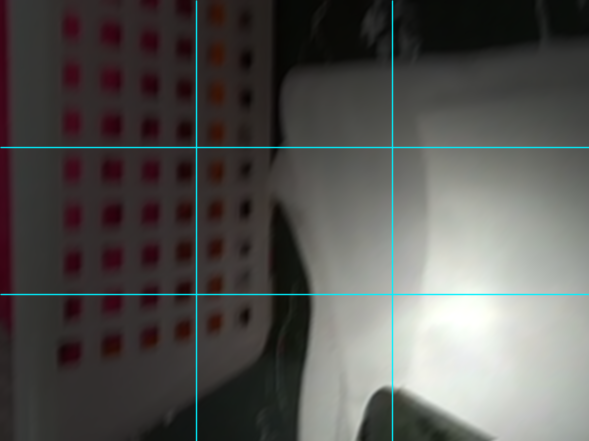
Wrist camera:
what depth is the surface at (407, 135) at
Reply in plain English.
I'd estimate 0.211 meters.
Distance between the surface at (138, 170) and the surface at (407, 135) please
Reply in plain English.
roughly 0.065 meters
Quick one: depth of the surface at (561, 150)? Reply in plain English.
I'd say 0.191 meters.
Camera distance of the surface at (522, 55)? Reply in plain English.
It's roughly 0.198 meters from the lens.
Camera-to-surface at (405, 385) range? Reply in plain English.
Estimated at 0.216 meters.
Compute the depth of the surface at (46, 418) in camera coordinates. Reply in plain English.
The depth is 0.174 meters.
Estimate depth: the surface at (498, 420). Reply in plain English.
Close to 0.197 meters.
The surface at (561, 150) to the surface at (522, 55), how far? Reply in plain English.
Somewhere around 0.023 meters.
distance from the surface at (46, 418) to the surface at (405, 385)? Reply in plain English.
That's roughly 0.090 meters.
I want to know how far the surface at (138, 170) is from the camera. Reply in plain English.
About 0.205 meters from the camera.
